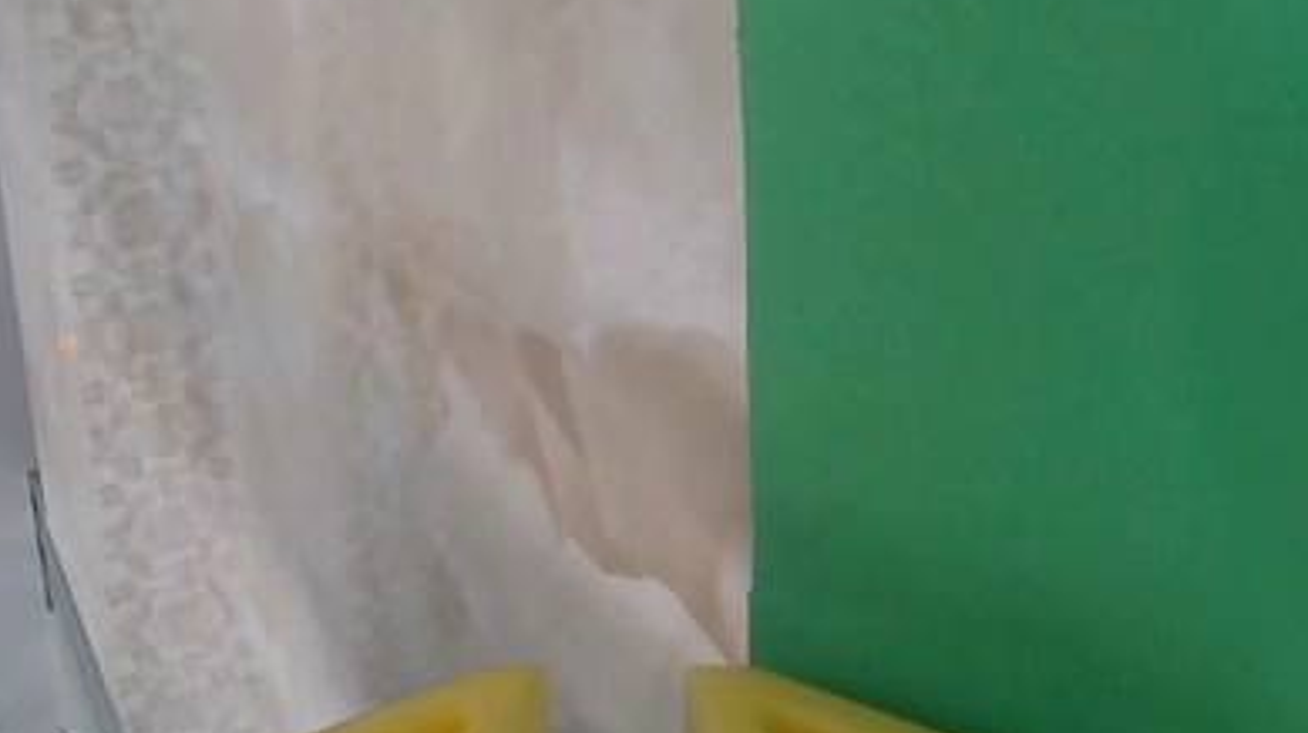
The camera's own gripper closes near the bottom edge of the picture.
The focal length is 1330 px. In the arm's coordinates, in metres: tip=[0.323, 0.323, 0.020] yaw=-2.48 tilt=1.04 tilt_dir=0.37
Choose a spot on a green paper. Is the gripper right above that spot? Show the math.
Green paper: at (1225, 290)
Going straight down, the gripper lands at: (769, 678)
Offset right in the picture ≈ 0.036 m
Offset up in the picture ≈ 0.038 m
Picture right, in the arm's axes = (cos(yaw), sin(yaw)) = (cos(-2.48), sin(-2.48)) = (-0.789, -0.614)
Picture up, in the arm's axes = (-sin(yaw), cos(yaw)) = (0.614, -0.789)
Move = offset right × picture right + offset up × picture up = 0.036 × (-0.789, -0.614) + 0.038 × (0.614, -0.789) = (-0.005, -0.052) m
New position = tip + move = (0.323, 0.323) + (-0.005, -0.052) = (0.318, 0.271) m
Length of the move = √((-0.005)² + (-0.052)²) = 0.052 m
Lined up (within 0.02 m)? 0.052 ≥ 0.02, so no
